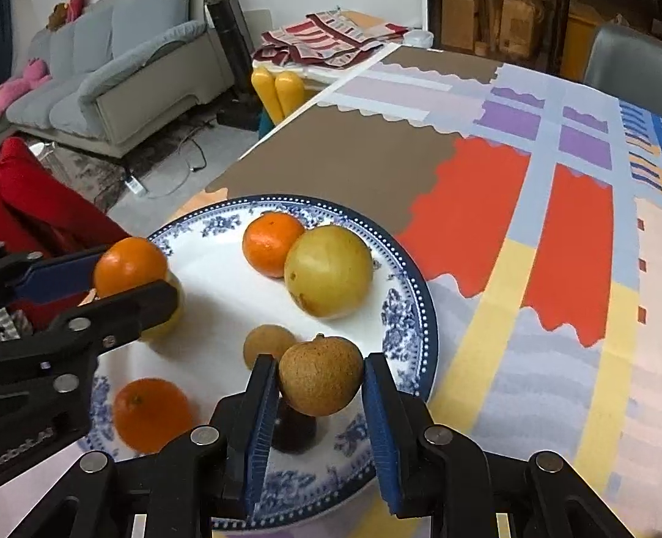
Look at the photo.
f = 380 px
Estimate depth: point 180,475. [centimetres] 6.3 centimetres
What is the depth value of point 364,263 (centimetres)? 19.0 centimetres
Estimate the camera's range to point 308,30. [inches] 47.8 inches
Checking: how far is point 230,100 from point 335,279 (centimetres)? 212.8 centimetres
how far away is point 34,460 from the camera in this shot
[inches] 2.5 inches
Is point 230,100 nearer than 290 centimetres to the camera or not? yes
